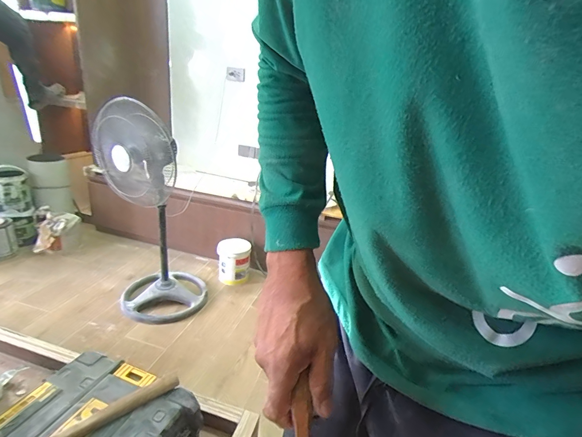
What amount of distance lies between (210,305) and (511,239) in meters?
1.693

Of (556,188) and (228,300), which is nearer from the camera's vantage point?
(556,188)

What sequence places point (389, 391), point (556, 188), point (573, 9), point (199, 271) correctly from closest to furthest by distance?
1. point (573, 9)
2. point (556, 188)
3. point (389, 391)
4. point (199, 271)

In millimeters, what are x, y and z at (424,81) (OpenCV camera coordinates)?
(65, -66, 163)

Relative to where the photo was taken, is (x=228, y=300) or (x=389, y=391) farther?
(x=228, y=300)

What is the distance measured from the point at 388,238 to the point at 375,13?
13.3 cm

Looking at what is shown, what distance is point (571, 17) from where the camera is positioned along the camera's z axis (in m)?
0.092

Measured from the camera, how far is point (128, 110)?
1.416 metres

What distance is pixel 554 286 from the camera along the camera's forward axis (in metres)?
0.166

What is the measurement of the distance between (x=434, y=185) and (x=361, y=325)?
291 mm

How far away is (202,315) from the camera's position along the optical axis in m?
1.653

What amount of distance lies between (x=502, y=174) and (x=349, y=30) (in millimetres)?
112

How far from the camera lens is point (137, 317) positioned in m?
1.593

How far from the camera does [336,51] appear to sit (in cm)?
19.8

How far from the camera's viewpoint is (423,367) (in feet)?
1.280

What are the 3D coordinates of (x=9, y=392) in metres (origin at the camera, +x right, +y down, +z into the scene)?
(-0.650, 0.401, 0.778)

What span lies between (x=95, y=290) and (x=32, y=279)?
34.4 cm

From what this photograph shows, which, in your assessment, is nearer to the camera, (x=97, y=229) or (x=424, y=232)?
(x=424, y=232)

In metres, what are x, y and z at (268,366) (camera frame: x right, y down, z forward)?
(-0.022, 0.143, 0.326)

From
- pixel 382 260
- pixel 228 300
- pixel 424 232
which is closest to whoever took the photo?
pixel 424 232

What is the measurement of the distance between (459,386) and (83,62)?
2.462m

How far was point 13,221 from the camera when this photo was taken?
201.0 centimetres

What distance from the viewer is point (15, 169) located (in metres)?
1.976
